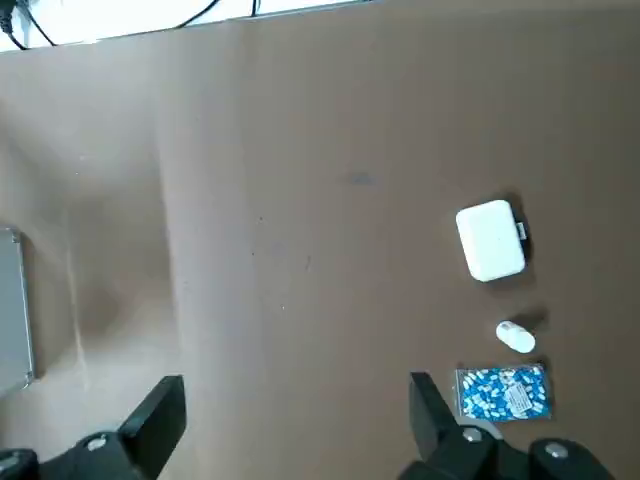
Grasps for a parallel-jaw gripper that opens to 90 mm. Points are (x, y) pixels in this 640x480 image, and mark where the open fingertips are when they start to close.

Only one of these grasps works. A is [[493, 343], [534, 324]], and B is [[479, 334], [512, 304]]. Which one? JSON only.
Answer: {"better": "A", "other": "misses"}

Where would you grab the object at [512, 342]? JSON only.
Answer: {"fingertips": [[505, 351], [524, 321]]}

